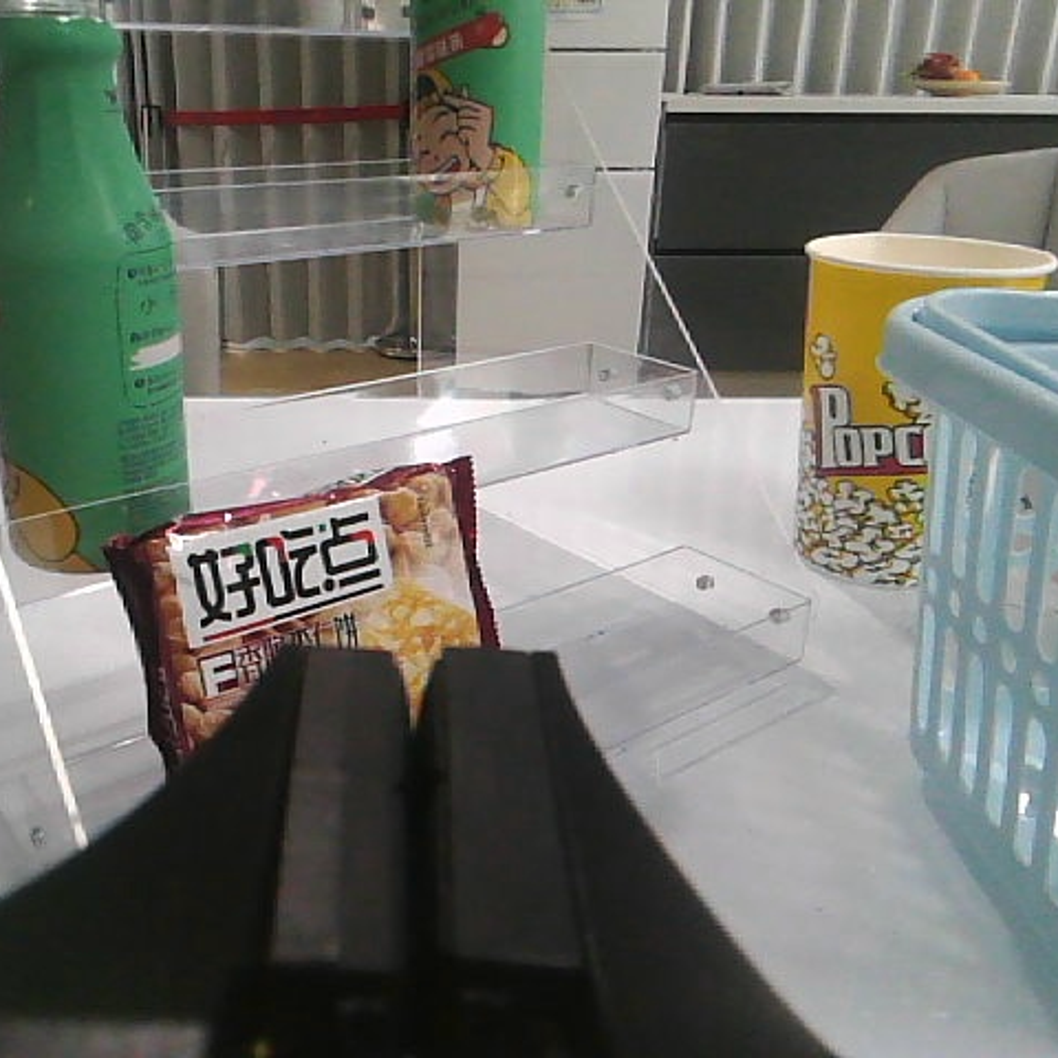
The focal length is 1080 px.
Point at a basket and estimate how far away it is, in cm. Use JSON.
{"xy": [1017, 710], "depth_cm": 34.4}
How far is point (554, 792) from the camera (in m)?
0.09
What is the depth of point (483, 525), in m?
0.68
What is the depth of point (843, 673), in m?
0.52
